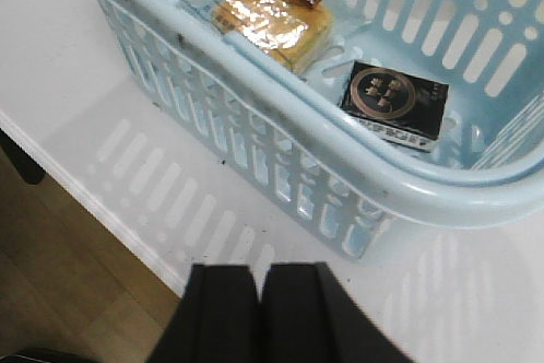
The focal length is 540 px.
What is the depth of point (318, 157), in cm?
21.9
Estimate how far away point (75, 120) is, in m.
0.429
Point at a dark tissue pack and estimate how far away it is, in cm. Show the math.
Pixel: (400, 105)
Opposite edges: (345, 92), (442, 120)
Size in the image = √((442 − 345)² + (120 − 92)²) = 101 px
Physical size ≈ 7.2 cm
Distance from the camera = focal length × physical size / size in the image = 540 × 7.2 / 101 = 38.5 cm
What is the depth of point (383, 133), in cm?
40.1
